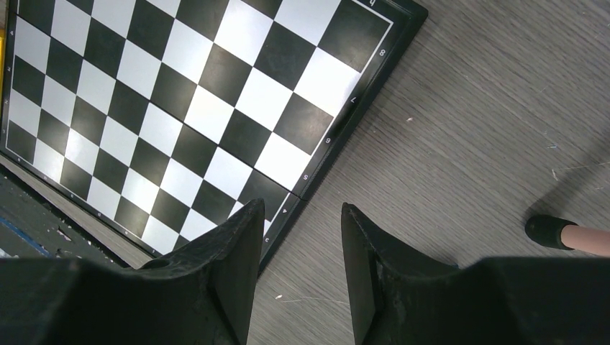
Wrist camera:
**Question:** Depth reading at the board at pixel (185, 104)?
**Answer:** 228 mm

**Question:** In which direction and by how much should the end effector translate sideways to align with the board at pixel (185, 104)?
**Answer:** Left 87 mm

